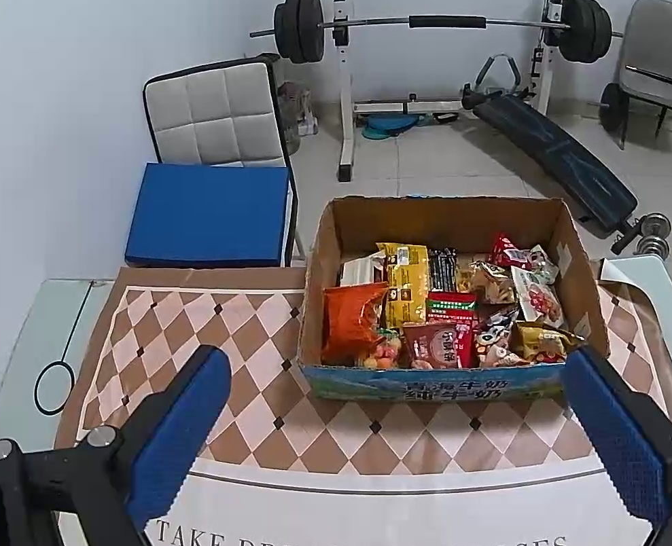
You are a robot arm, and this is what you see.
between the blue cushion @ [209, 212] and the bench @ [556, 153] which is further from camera bench
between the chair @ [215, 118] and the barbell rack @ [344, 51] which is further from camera barbell rack
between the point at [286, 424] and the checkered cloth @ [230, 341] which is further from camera checkered cloth @ [230, 341]
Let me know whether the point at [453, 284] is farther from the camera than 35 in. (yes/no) no
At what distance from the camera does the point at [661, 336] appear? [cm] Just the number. 46.6
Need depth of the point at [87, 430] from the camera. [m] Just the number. 0.506
